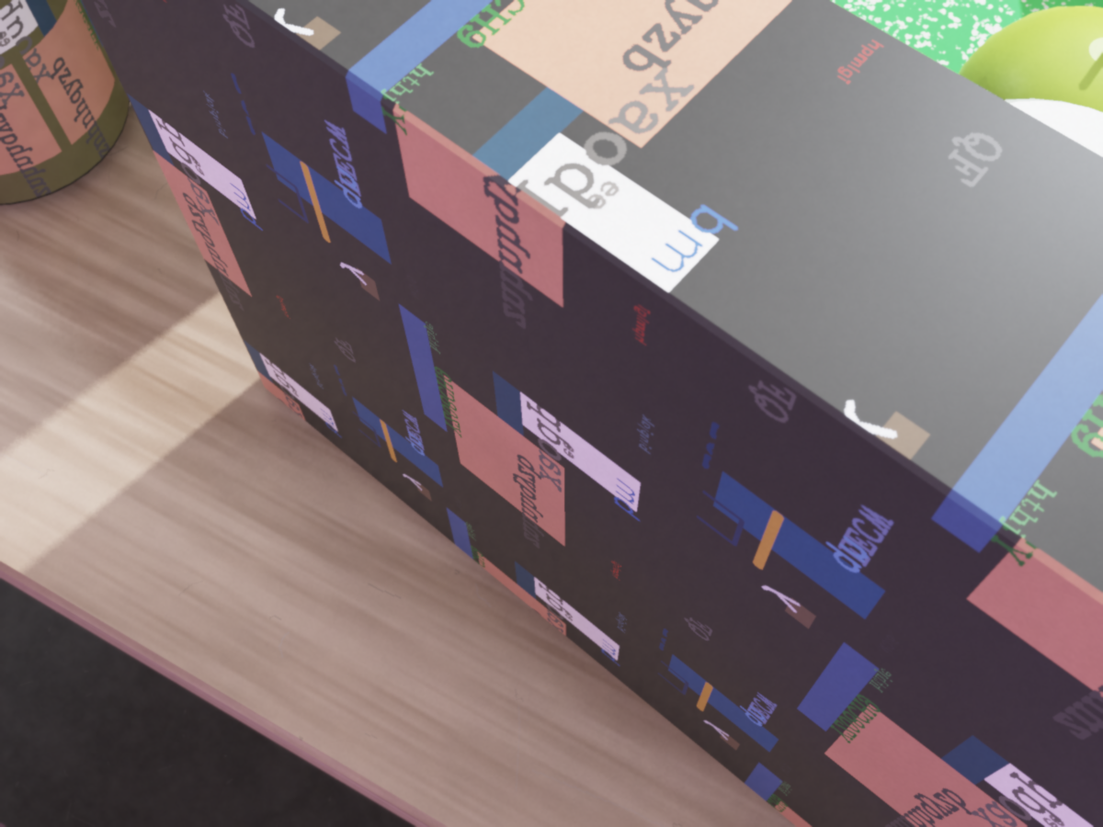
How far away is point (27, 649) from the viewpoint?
1167mm

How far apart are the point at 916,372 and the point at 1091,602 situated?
33mm

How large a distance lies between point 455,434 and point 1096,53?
209 mm

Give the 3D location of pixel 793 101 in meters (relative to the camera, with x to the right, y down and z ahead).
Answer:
(0.034, -0.043, 0.170)

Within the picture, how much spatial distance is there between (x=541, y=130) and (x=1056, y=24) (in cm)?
23.5

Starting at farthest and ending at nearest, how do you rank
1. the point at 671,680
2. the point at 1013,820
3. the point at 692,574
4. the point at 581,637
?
1. the point at 581,637
2. the point at 671,680
3. the point at 692,574
4. the point at 1013,820

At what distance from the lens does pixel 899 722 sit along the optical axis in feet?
0.682

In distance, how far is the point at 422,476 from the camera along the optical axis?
312 millimetres

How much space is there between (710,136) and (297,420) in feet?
0.719

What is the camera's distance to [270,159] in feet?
0.722

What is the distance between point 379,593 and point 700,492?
16.3cm

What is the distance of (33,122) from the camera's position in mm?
368

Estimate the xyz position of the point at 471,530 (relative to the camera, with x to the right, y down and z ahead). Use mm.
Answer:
(-21, 30, 318)

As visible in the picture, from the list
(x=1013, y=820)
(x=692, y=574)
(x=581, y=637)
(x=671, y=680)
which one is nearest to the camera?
(x=1013, y=820)

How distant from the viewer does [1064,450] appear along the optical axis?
0.146m

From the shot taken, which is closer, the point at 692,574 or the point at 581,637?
the point at 692,574

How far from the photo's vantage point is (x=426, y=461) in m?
0.298

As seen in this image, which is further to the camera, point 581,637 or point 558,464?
point 581,637

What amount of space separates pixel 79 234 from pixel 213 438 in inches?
3.49

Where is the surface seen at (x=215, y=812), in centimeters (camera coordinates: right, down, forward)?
(-29.9, 35.6, 109.8)

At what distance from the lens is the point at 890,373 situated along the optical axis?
15.1 cm

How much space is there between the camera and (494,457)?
0.843ft

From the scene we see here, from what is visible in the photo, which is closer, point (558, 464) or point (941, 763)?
point (941, 763)
